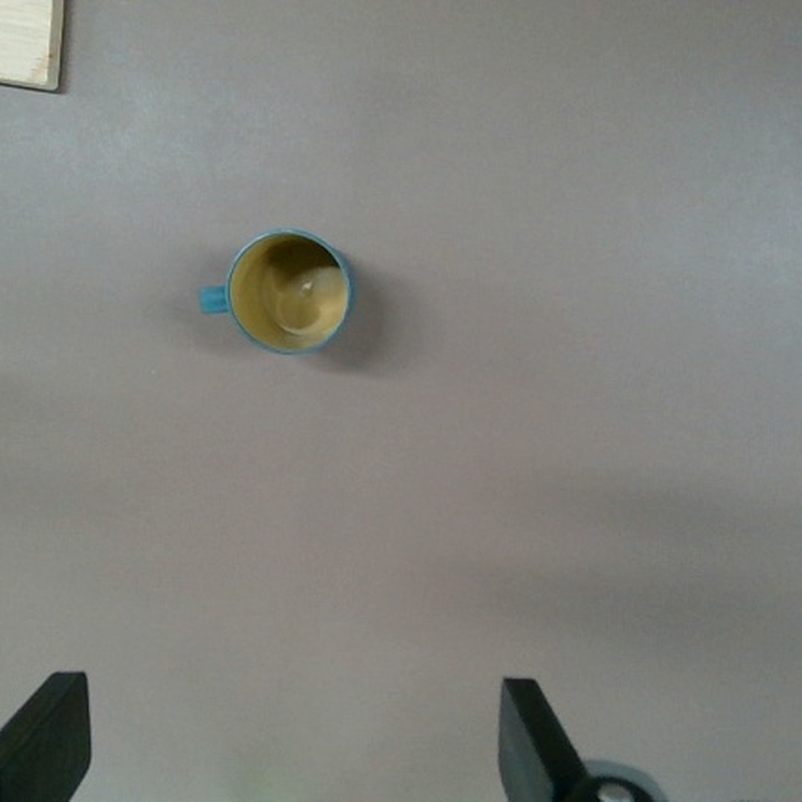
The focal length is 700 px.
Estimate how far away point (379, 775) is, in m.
0.65
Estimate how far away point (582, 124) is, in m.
0.51
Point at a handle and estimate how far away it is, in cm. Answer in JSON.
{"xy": [210, 297], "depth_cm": 54.6}
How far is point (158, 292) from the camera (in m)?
0.57
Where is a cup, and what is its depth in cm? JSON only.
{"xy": [288, 290], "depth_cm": 55.3}
